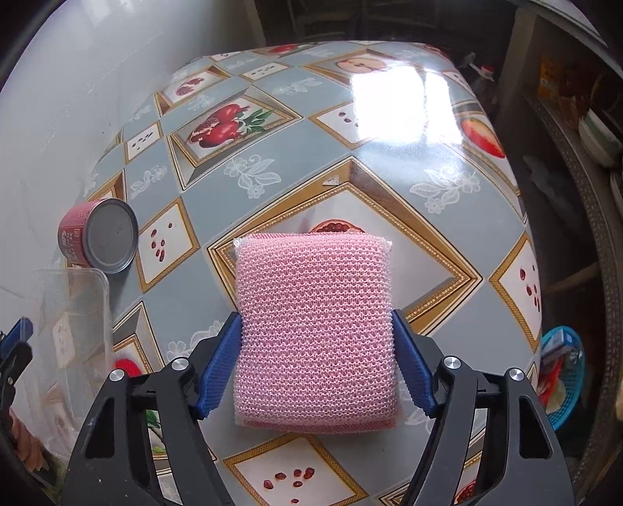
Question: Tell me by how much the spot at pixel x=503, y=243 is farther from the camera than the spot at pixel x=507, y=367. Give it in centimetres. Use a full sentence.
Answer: With the spot at pixel x=507, y=367 set to zero depth, the spot at pixel x=503, y=243 sits at 3.1 centimeters.

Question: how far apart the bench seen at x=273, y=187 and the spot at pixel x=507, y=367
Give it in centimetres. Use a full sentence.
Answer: The straight-line distance between the bench seen at x=273, y=187 and the spot at pixel x=507, y=367 is 21.1 centimeters.

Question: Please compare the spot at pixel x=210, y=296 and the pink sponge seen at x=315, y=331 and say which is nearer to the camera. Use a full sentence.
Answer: Measured from the camera, the closer of the spot at pixel x=210, y=296 and the pink sponge seen at x=315, y=331 is the pink sponge seen at x=315, y=331.

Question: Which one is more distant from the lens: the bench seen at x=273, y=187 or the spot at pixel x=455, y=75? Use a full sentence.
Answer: Ranking the bench seen at x=273, y=187 and the spot at pixel x=455, y=75 by depth, the farther comes out as the spot at pixel x=455, y=75.

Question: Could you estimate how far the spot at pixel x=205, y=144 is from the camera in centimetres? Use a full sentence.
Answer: Measured from the camera, the spot at pixel x=205, y=144 is 21.7 centimeters away.

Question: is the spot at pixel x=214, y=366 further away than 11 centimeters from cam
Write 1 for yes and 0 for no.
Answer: 0

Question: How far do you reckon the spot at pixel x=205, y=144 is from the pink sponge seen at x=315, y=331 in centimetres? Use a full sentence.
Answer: The spot at pixel x=205, y=144 and the pink sponge seen at x=315, y=331 sit about 22.7 centimeters from each other.

